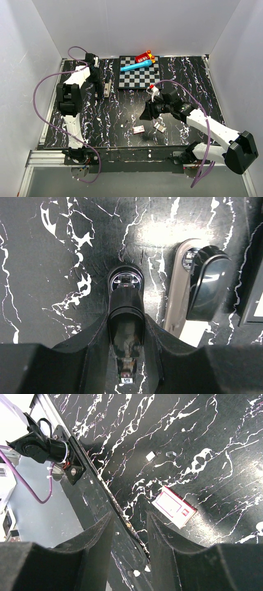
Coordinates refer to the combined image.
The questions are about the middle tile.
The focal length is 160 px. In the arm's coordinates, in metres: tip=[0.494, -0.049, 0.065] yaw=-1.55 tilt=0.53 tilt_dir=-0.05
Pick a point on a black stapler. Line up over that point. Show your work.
Black stapler: pixel (125, 293)
Going straight down, the gripper lands at: (126, 316)
Gap right in the picture ≈ -0.001 m
Gap up in the picture ≈ 0.024 m
Picture right, in the arm's axes = (cos(yaw), sin(yaw)) = (cos(-1.55), sin(-1.55)) = (0.021, -1.000)
Picture up, in the arm's axes = (-sin(yaw), cos(yaw)) = (1.000, 0.021)
Move = gap right * picture right + gap up * picture up = -0.001 * (0.021, -1.000) + 0.024 * (1.000, 0.021) = (0.024, 0.002) m
Goal = tip + move = (0.494, -0.049) + (0.024, 0.002) = (0.518, -0.047) m
Length of the move = sqrt(0.024^2 + 0.002^2) = 0.024 m
Lined up already (within 0.02 m)? 0.024 >= 0.02, so no
